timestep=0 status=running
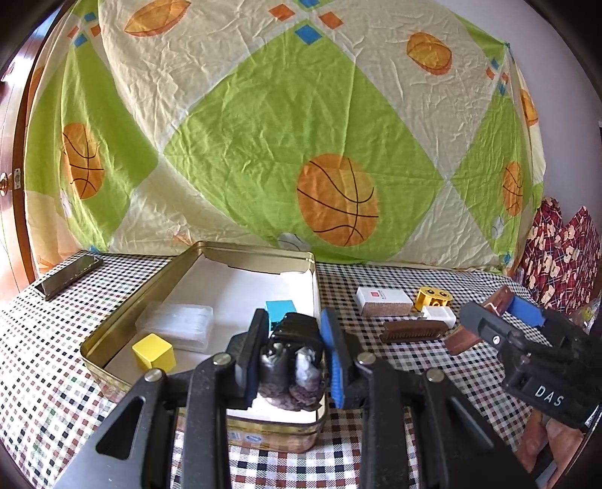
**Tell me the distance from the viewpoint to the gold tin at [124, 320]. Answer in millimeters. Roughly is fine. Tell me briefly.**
The gold tin at [124, 320] sits about 180 mm away.

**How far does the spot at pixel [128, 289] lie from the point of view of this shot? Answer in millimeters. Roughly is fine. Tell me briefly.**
Looks like 284 mm.

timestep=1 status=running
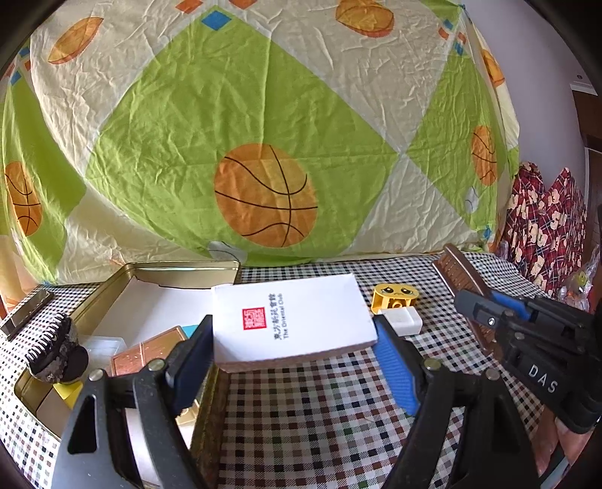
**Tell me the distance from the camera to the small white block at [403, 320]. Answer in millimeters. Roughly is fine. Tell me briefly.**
238 mm.

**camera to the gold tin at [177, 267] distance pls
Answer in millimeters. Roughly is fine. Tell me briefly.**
About 317 mm from the camera.

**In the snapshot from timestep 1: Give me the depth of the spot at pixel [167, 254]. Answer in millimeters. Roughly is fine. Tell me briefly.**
Somewhere near 357 mm.

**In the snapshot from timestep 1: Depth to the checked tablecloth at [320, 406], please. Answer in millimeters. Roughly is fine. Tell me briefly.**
Around 164 mm.

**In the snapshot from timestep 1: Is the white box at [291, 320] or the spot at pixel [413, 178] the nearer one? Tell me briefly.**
Pretty sure it's the white box at [291, 320].

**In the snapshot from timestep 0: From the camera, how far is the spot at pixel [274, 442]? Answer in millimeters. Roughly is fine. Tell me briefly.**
It's about 116 mm away.

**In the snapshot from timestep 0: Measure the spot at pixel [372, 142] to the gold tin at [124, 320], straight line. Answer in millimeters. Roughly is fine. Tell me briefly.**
Close to 438 mm.

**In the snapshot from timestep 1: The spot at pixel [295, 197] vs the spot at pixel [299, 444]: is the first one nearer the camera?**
no

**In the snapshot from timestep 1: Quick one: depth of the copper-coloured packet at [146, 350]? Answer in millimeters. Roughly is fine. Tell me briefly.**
About 142 mm.

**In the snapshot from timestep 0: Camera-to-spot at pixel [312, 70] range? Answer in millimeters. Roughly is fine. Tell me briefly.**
The camera is 288 mm from the spot at pixel [312, 70].

